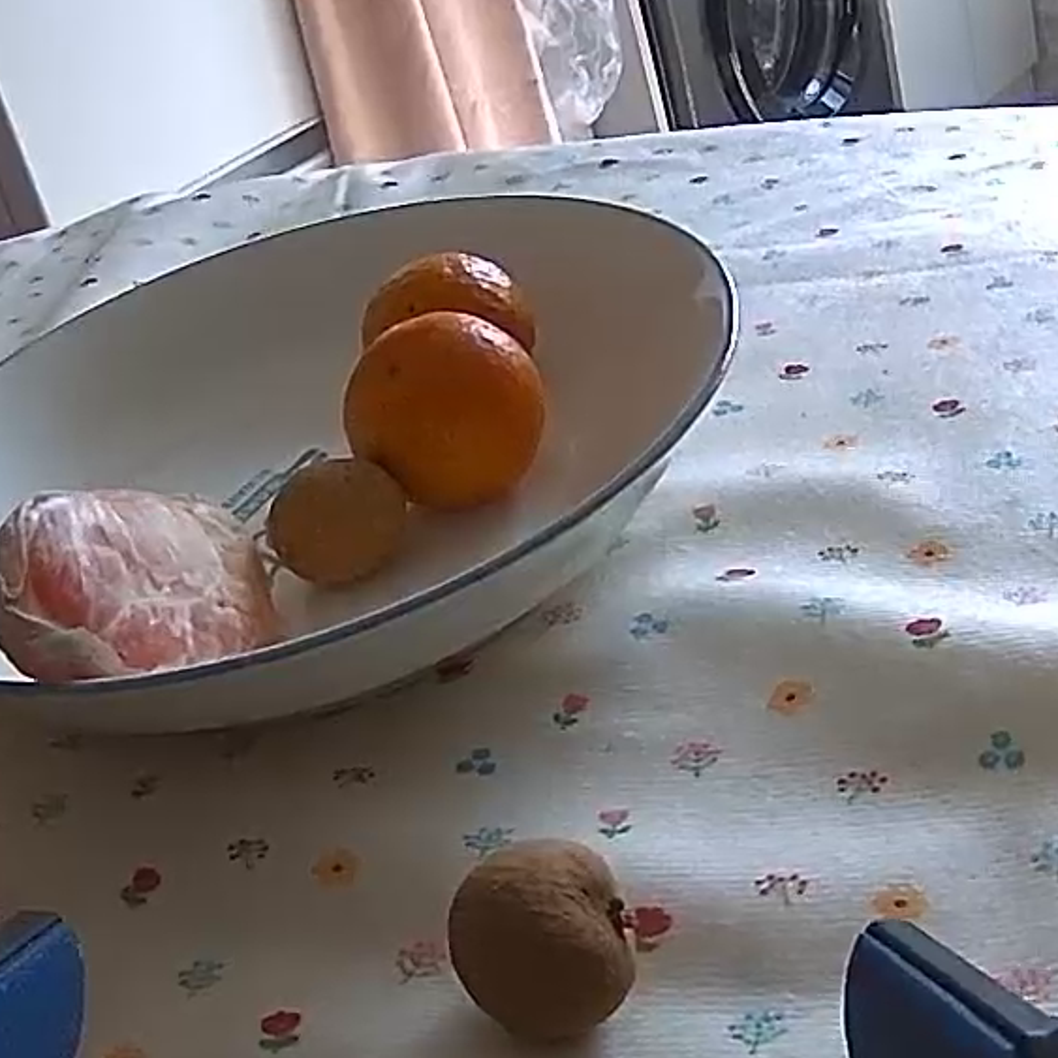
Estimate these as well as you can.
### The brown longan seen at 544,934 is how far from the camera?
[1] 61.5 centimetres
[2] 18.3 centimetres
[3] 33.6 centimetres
[2]

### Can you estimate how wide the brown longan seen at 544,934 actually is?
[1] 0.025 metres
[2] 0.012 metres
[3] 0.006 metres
[1]

